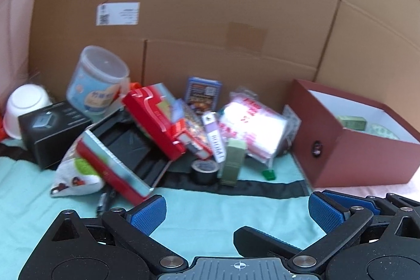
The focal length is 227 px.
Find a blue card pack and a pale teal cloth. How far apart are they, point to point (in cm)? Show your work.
Blue card pack: at (203, 92), depth ≈ 40.2 cm
Pale teal cloth: at (199, 208), depth ≈ 25.4 cm
Difference in the image plane ≈ 16.9 cm
Depth difference = 40.2 - 25.4 = 14.8 cm
Distance = sqrt(difference in the image plane^2 + depth difference^2) = sqrt(16.9^2 + 14.8^2) = 22.5 cm
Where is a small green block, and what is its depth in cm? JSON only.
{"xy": [269, 175], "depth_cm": 33.1}
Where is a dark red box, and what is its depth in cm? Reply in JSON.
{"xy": [359, 148], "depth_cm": 29.0}
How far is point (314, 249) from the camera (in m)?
0.07
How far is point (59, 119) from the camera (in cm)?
25.1
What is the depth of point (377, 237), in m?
0.08
